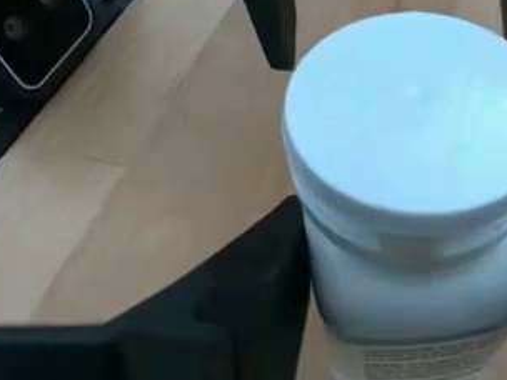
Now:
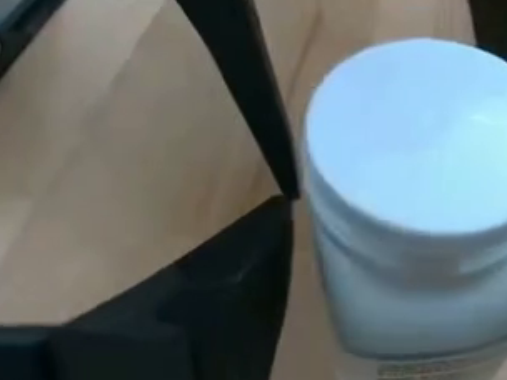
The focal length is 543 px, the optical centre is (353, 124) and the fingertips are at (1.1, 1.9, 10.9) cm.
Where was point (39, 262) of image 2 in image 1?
[124, 229]
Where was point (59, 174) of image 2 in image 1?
[144, 145]
